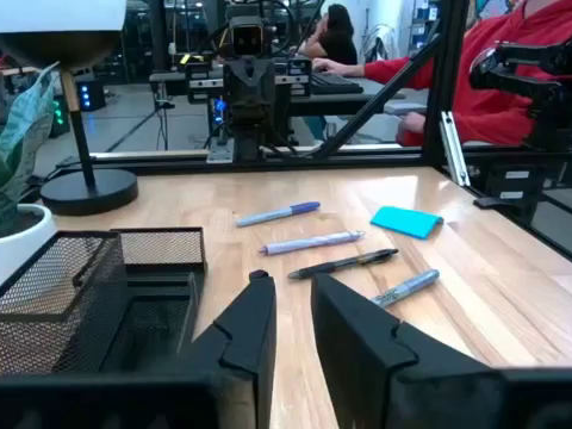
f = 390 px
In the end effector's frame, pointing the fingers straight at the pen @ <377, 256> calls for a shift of 13 centimetres to the right and 14 centimetres down.
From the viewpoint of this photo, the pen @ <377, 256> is 45 centimetres away.
